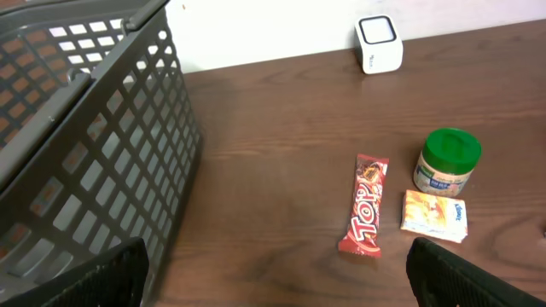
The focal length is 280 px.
Question: how much further forward from fingertips to the green lid located at (452,150)
[a] 445 millimetres [b] 776 millimetres [c] 255 millimetres [d] 1354 millimetres
Answer: [c]

Question: Which side would I find the green lid located at (452,150) on relative to my fingers, left or right?
[a] right [b] left
Answer: [a]

